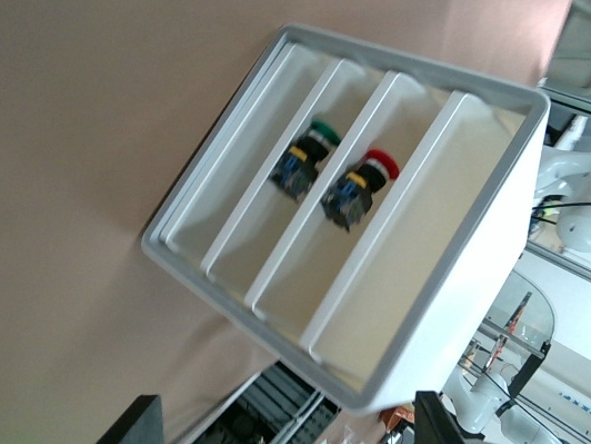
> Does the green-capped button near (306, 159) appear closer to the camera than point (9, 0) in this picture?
No
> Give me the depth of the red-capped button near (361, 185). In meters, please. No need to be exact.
Estimated at 0.38 m.
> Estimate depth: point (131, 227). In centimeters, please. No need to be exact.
44 cm, roughly.
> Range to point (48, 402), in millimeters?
Somewhere near 463 mm.
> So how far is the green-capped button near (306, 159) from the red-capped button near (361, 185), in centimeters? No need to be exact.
My estimate is 6 cm.
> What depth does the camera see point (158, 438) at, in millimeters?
Maybe 147 mm.
